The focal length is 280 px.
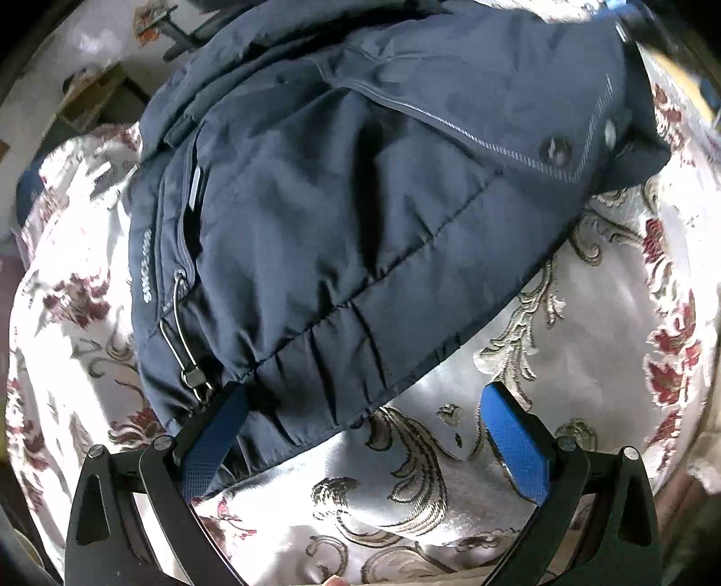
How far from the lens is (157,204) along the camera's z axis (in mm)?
210

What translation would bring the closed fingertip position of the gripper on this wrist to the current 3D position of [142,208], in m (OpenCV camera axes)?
(-0.235, -0.136, 0.084)

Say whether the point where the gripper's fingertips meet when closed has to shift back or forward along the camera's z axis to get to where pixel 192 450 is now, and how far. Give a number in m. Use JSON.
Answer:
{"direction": "back", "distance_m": 0.066}

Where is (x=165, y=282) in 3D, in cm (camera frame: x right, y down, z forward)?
(-15.6, -1.6, 17.9)

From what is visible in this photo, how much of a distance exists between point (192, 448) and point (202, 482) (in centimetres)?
1.3

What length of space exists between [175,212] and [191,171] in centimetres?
4.1

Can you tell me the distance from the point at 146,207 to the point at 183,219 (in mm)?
101

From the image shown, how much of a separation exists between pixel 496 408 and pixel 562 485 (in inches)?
1.96

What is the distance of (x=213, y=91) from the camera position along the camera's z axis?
10.19 inches

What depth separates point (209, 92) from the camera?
0.849 feet

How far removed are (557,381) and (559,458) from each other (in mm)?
134

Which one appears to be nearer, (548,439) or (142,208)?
(548,439)

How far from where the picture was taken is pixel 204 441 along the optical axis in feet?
0.24

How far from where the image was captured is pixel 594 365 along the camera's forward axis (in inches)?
5.93

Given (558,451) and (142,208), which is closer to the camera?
(558,451)

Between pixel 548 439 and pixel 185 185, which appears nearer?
pixel 548 439

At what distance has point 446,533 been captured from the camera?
118mm

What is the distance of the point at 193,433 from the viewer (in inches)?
2.86

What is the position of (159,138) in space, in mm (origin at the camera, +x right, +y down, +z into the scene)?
(-305, -249, 278)

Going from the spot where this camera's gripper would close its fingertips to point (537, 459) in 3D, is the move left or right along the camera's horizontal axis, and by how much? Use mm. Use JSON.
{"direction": "right", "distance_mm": 52}

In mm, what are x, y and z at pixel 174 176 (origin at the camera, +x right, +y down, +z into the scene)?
(-185, -126, 206)

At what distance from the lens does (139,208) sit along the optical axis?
21.5 cm

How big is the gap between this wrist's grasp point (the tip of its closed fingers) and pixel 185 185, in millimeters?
215

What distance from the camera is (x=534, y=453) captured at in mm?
62

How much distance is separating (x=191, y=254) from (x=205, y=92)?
29.5 cm
